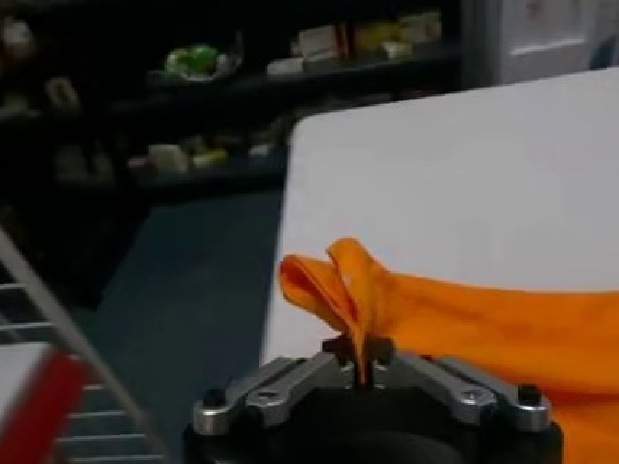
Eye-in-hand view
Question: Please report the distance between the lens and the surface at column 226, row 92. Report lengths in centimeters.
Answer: 171.6

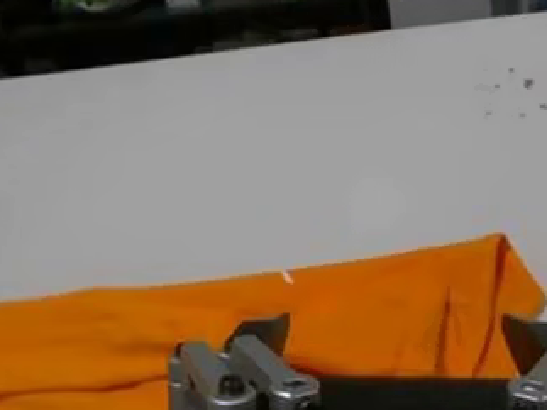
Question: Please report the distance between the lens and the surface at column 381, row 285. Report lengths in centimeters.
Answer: 36.4

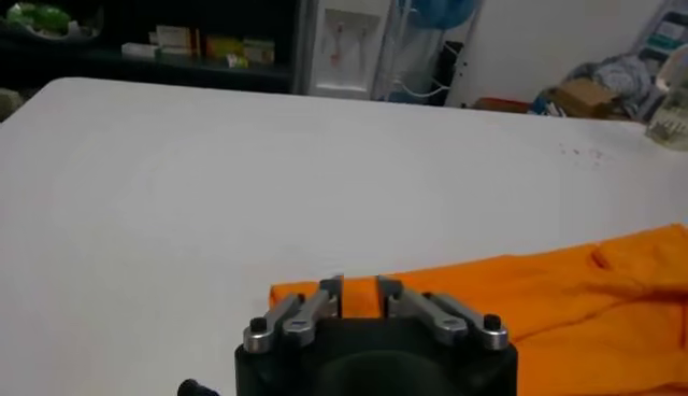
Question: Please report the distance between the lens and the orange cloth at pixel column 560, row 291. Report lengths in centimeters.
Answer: 33.9

